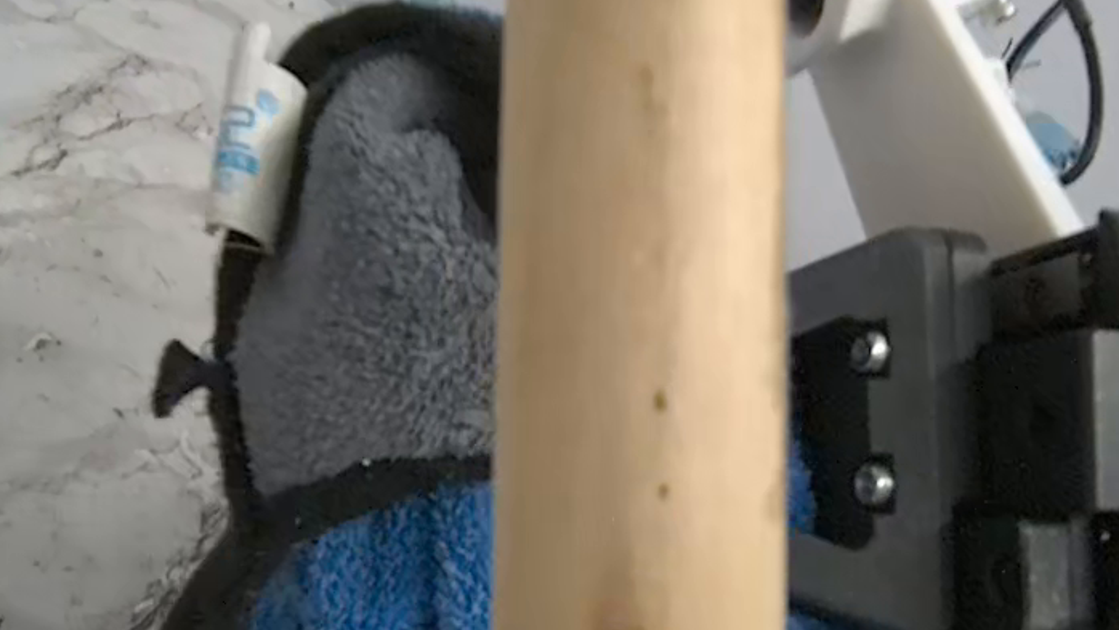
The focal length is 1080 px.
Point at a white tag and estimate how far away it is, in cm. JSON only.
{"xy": [262, 93], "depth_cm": 16.1}
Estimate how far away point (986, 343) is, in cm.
17.2
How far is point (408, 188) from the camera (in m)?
0.154
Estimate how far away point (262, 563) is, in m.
0.157
